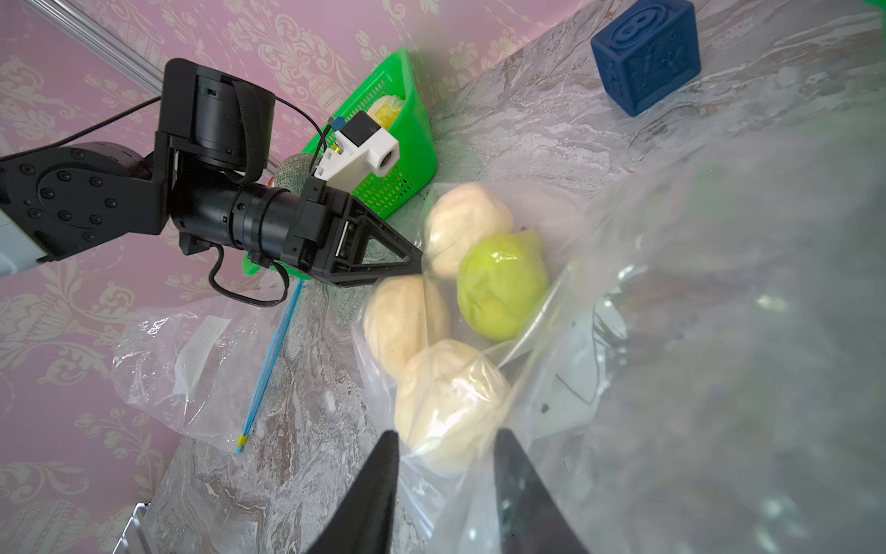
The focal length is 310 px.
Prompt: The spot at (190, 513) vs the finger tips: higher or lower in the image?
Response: In the image, the spot at (190, 513) appears lower than the finger tips.

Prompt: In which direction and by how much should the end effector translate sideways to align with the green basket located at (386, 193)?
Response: Approximately 8.2 cm to the left.

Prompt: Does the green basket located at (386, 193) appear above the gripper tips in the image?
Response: Yes.

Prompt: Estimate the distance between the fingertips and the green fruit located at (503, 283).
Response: About 13.0 cm straight-line.

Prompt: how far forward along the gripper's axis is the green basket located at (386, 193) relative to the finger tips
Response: Around 36.3 cm forward.

